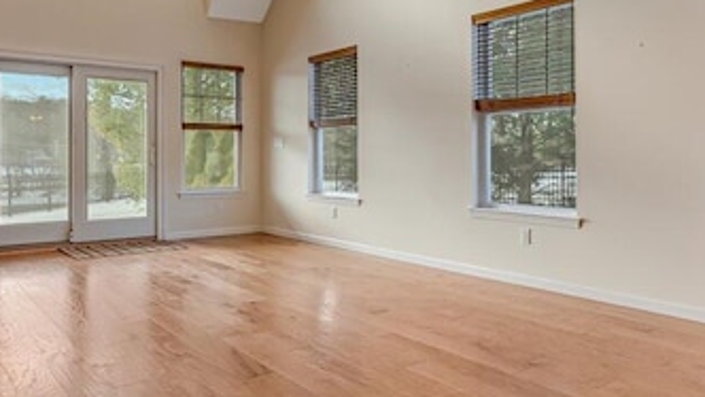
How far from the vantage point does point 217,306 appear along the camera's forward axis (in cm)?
382

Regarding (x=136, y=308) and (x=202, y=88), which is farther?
(x=202, y=88)

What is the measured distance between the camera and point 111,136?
20.9 feet

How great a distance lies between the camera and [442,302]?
3953 millimetres

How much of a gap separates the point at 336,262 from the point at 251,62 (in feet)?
10.3

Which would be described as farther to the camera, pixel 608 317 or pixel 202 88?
pixel 202 88

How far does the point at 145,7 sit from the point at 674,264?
570 centimetres

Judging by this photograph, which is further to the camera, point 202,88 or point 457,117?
point 202,88

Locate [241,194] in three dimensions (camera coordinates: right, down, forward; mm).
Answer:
(-1379, -65, 7249)

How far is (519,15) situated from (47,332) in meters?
3.78

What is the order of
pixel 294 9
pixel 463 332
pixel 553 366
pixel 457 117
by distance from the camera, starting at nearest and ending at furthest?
pixel 553 366 < pixel 463 332 < pixel 457 117 < pixel 294 9

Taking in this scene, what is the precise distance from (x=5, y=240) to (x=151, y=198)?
1.51 metres

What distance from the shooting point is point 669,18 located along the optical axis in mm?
3551

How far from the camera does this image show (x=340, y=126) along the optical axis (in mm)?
6194

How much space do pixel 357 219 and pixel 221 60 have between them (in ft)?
8.89

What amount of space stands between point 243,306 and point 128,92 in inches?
146

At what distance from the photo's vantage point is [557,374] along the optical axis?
8.76 feet

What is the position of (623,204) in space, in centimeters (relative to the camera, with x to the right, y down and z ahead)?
(174, 3, 384)

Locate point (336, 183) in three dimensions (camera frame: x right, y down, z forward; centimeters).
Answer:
(-18, -17, 638)

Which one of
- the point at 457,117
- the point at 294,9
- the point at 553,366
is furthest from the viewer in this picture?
the point at 294,9

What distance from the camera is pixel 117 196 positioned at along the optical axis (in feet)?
21.3

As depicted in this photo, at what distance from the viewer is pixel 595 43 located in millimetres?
3908

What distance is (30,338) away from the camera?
313cm
